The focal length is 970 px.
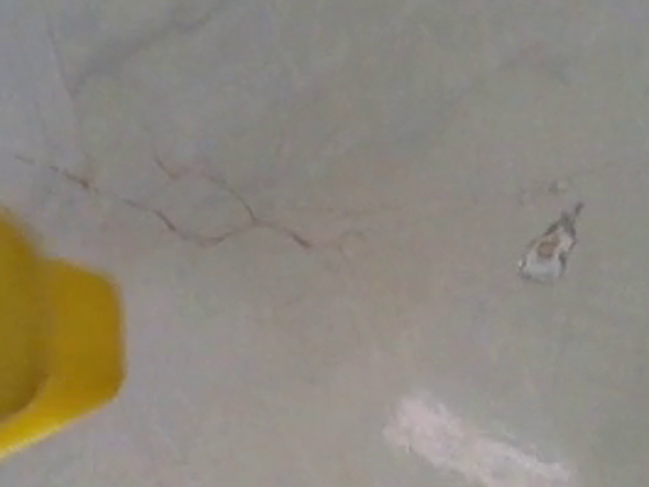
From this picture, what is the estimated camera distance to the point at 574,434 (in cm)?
12.9

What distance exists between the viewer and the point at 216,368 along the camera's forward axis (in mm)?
164

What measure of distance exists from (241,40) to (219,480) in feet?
0.245

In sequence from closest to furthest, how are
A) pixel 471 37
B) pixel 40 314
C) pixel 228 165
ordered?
pixel 40 314 < pixel 471 37 < pixel 228 165

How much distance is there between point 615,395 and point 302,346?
49 mm

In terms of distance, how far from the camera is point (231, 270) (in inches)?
6.30

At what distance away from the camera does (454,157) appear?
0.136 metres

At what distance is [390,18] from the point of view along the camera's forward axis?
0.139 meters

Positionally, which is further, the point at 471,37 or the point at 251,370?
the point at 251,370

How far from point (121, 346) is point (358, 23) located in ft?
0.198

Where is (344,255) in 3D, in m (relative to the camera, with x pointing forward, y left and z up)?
(0.147, -0.003, -0.002)

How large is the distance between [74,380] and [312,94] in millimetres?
63

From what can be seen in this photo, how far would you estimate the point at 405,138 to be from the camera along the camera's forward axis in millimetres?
140

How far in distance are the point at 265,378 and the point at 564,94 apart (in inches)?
2.54

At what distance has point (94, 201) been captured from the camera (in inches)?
6.98

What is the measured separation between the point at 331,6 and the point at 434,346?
51mm

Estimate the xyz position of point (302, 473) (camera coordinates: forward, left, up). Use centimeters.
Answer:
(15.5, 0.4, -3.8)

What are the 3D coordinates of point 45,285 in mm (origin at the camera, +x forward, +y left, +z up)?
(71, 21, -3)

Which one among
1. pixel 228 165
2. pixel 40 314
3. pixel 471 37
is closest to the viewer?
pixel 40 314

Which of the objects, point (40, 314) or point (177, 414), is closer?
point (40, 314)

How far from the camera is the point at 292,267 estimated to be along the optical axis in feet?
0.502

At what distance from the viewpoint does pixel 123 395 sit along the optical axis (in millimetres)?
178

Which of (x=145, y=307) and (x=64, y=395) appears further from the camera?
(x=145, y=307)
